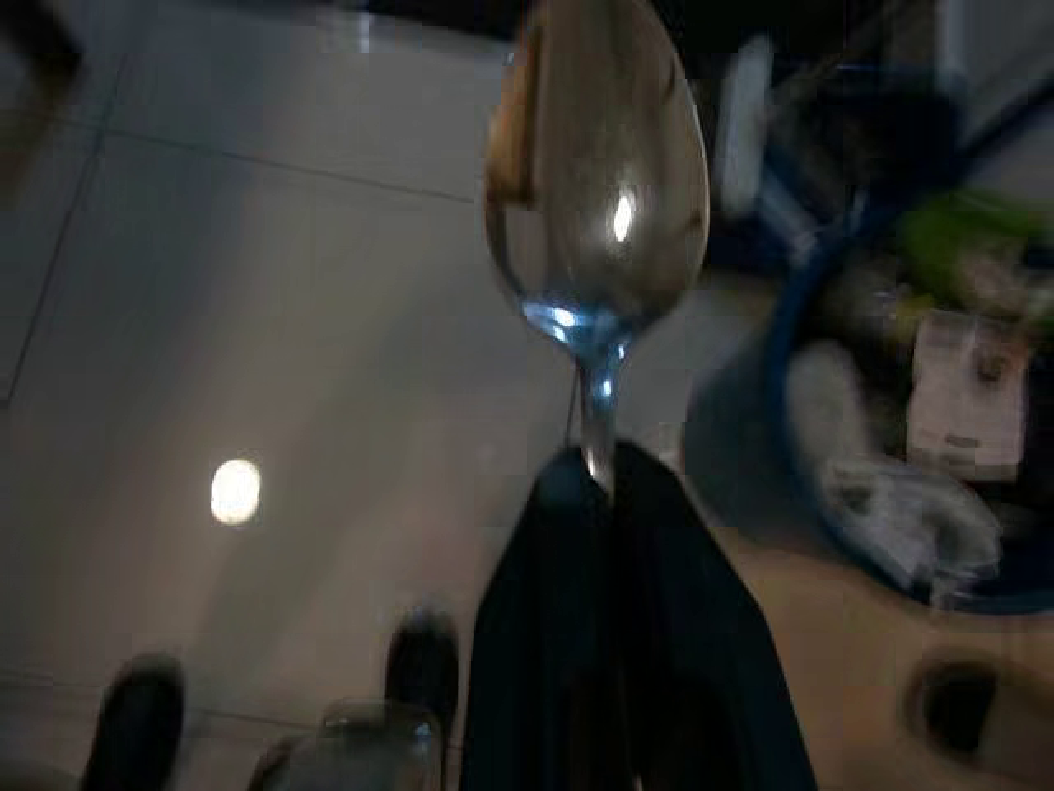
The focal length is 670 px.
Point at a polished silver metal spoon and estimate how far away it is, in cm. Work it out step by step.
Pixel: (595, 190)
Edge pixels: (491, 247), (704, 247)
Span in pixels = 704 - 491 = 213 px
Real span ~ 3.6 cm
Distance from the camera = focal length * real span / span in pixels = 670 * 3.6 / 213 = 11.3 cm
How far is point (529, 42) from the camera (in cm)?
10.7
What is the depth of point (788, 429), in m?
0.455
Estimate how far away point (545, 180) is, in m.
0.105
